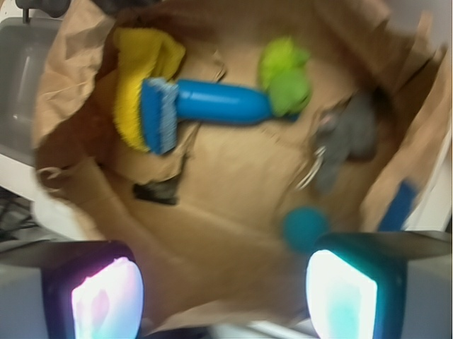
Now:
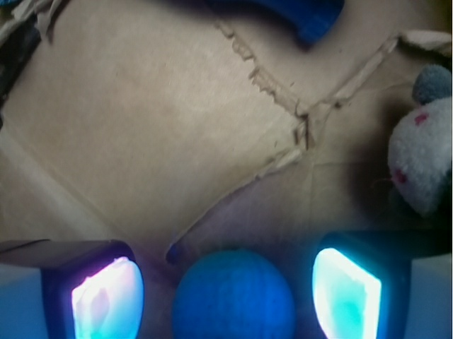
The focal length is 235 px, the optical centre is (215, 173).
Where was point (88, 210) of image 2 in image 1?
[231, 218]
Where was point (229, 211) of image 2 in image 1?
[289, 195]
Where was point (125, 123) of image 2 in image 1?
[235, 177]
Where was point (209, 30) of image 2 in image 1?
[254, 131]
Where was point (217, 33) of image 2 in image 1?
[257, 131]
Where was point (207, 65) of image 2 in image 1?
[258, 144]
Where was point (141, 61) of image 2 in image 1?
[233, 152]
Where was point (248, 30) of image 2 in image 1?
[268, 125]
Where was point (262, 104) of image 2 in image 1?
[284, 149]
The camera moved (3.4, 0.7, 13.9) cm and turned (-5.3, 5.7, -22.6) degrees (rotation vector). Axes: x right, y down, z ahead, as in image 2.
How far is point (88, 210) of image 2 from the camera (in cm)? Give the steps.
Same point in image 1: (231, 218)
Lens distortion: small
With the camera's turn undone = (231, 218) rotated by (5.3, -5.7, 22.6) degrees = (194, 194)
Shift in x = 194 - 88 = 106 px
Pixels from centre = 194 - 215 = -21 px
Depth = (focal length · move right - pixels from centre · move ahead) / shift = (235 · 3.4 - (-21) · 13.9) / 106 = (799 - (-291.9)) / 106 = 1090.9 / 106 = 10.3 cm
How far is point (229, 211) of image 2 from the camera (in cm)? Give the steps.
Same point in image 1: (289, 195)
Lens distortion: small
With the camera's turn undone = (289, 195) rotated by (5.3, -5.7, 22.6) degrees = (255, 195)
Shift in x = 255 - 229 = 26 px
Pixels from centre = 255 - 215 = 40 px
Depth = (focal length · move right - pixels from centre · move ahead) / shift = (235 · 3.4 - 40 · 13.9) / 26 = (799 - 556) / 26 = 243 / 26 = 9.3 cm
